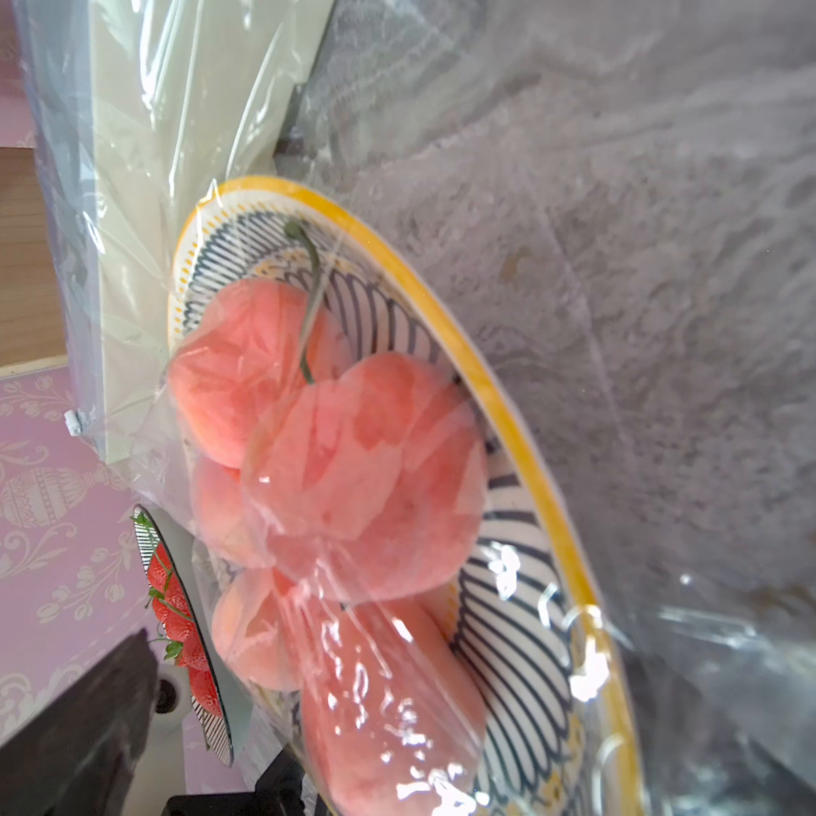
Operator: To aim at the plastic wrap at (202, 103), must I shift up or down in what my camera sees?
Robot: up
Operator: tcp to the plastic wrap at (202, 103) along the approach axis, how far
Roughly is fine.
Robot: 0.08 m
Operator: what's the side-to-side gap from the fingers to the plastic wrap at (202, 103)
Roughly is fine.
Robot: left by 0.05 m
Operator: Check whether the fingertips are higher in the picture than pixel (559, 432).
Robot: no
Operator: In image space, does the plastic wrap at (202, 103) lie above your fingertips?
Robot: yes
